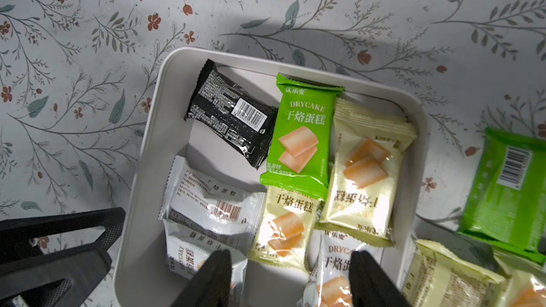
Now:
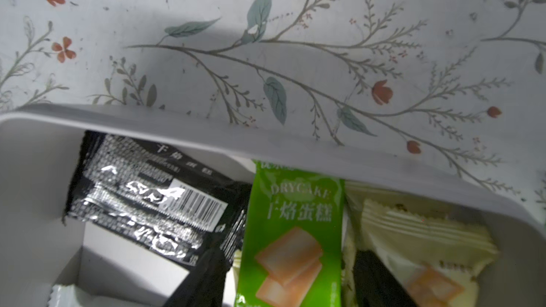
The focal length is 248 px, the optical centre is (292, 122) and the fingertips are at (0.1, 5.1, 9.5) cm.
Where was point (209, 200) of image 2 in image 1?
[257, 112]
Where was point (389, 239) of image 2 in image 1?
[351, 125]
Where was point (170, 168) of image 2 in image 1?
[238, 92]
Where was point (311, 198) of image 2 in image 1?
[313, 111]
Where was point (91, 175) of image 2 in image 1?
[201, 93]
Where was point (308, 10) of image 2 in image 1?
[320, 10]
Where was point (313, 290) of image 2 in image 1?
[311, 161]
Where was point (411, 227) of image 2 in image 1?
[364, 122]
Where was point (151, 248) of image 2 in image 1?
[225, 138]
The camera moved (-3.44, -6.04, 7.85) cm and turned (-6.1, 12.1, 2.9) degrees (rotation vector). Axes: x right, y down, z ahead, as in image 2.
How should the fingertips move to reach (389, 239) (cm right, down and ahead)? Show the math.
Match in image 1: (351, 125)
Lens distortion: small
With the camera's turn undone = (351, 125) rotated by (6.1, -12.1, -2.9) degrees = (297, 97)
Shift in y = 97 − 239 = -142 px
Pixels from centre = 97 − 122 = -25 px
Depth = (focal length × move down − pixels from centre × move ahead) ÷ shift = (248 × (-6.04) − (-25) × 7.85) ÷ (-142) = (-1497.92 − (-196.25)) ÷ (-142) = -1301.67 ÷ (-142) = 9.2 cm
Right of the camera ≈ 3.6 cm
Down from the camera ≈ 4.0 cm
Offset = (right, down, depth) − fingertips = (3.6, 4.0, 9.2) − (0.1, 5.1, 9.5) = (3.5, -1.1, -0.3) cm
Is that point where the fingertips would close? maybe
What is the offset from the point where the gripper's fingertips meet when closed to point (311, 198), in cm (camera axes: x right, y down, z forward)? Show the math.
Match in image 1: (313, 111)
Lens distortion: small
With the camera's turn undone = (313, 111) rotated by (6.1, -12.1, -2.9) degrees = (259, 84)
Shift in y = 84 − 198 = -114 px
Pixels from centre = 84 − 122 = -38 px
Depth = (focal length × move down − pixels from centre × move ahead) ÷ shift = (248 × (-6.04) − (-38) × 7.85) ÷ (-114) = (-1497.92 − (-298.3)) ÷ (-114) = -1199.62 ÷ (-114) = 10.5 cm
Right of the camera ≈ 0.8 cm
Down from the camera ≈ 3.0 cm
Offset = (right, down, depth) − fingertips = (0.8, 3.0, 10.5) − (0.1, 5.1, 9.5) = (0.7, -2.1, 1.0) cm
Is that point where the fingertips would close? no
